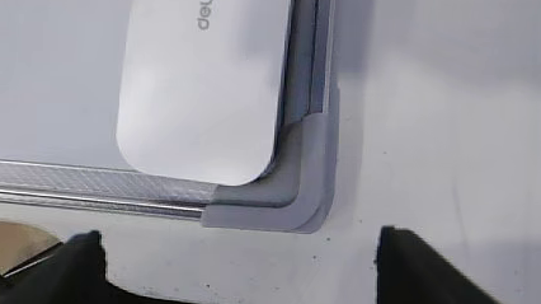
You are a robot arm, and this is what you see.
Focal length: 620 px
[request] Locate an eraser and estimate the distance from the camera (centimetres). (Use "skip" if it's out of view.)
[reply] (210, 19), 23 cm
